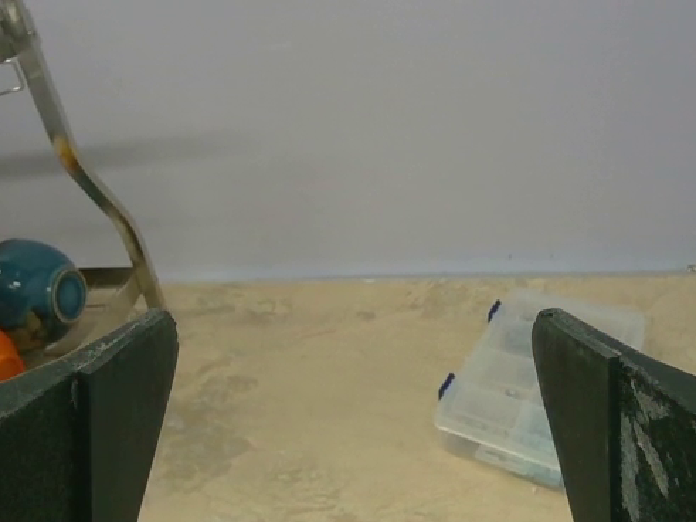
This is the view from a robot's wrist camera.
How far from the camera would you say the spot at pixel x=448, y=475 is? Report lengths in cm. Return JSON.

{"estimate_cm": 51.5}

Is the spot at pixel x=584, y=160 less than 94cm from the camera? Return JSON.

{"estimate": true}

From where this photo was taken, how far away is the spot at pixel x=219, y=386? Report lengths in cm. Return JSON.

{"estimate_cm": 64.4}

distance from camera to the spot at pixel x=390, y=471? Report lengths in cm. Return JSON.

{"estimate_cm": 52.6}

